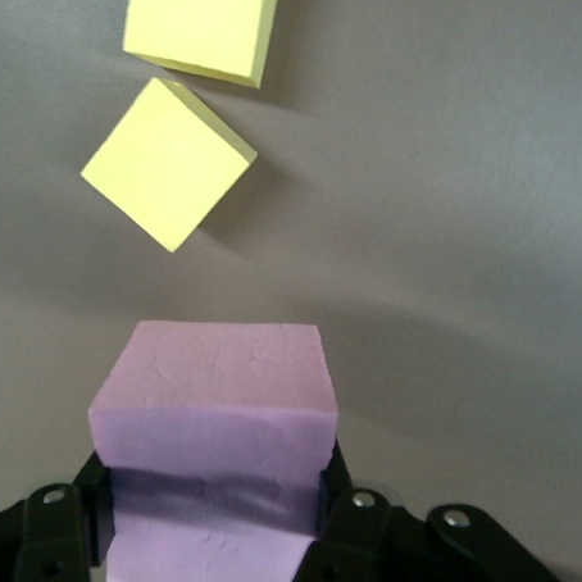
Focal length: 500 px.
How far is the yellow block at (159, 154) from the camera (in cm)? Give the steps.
Actual size ≈ 5.8 cm
Opposite edges: (121, 121), (216, 202)
Size in pixels = √((216 − 121)² + (202 − 121)²) = 125 px
Distance = focal length × actual size ÷ size in pixels = 500 × 5.8 ÷ 125 = 23.2 cm
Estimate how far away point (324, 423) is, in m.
0.123
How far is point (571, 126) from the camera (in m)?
0.272
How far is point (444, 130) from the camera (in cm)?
27.9
